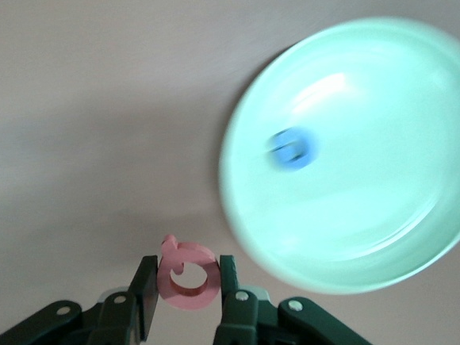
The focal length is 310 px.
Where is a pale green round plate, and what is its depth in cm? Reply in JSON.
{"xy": [341, 154], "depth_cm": 23.3}
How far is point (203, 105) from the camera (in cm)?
22.8
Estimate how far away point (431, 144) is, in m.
0.231
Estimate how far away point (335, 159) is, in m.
0.233
